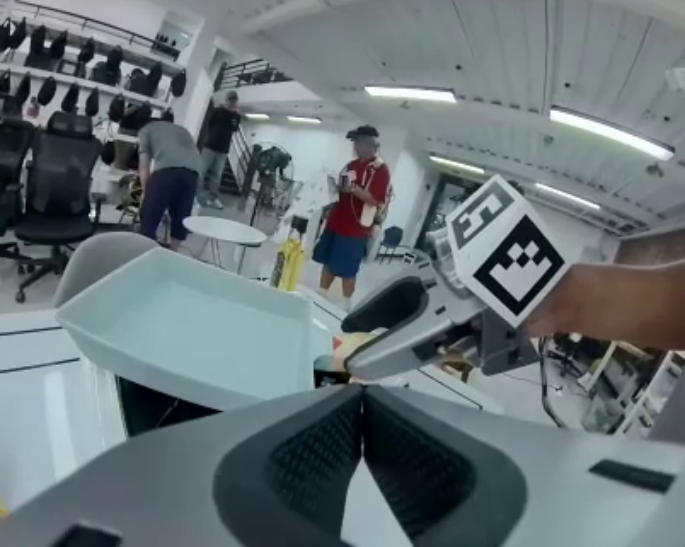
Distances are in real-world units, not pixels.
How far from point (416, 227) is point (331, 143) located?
2.58 metres

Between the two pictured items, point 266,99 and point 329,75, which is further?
point 266,99

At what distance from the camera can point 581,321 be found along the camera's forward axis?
6.34 inches

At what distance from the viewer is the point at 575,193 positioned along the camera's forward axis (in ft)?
11.58

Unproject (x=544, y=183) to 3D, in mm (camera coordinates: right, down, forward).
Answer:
(3742, -1669, 3825)

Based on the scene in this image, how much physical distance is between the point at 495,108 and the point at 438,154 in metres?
2.17

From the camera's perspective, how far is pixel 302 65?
10.819ft

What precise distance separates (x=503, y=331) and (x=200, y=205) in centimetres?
393.9

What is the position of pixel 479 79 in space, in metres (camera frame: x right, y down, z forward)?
(1.541, -2.223, 2.256)

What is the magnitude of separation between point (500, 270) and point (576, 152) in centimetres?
445.5

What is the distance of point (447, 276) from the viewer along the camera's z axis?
0.19 m

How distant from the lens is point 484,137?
12.083 ft

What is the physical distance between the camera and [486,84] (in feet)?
7.53

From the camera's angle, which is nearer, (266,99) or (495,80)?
(495,80)

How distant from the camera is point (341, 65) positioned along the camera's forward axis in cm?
306.3

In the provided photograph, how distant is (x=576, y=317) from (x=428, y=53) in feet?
10.67

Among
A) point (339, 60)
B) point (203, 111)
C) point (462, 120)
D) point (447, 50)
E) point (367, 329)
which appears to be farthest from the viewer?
point (203, 111)

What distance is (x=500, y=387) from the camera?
2.07m

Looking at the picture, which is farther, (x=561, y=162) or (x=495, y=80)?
(x=561, y=162)

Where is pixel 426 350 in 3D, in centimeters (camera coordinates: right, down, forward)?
(6.6, 6.1, 19.3)

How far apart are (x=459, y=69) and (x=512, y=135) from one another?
163.5 cm

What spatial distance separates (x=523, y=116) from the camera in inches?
96.73

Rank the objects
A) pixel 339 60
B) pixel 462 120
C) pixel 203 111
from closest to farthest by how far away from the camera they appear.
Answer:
pixel 339 60 → pixel 462 120 → pixel 203 111
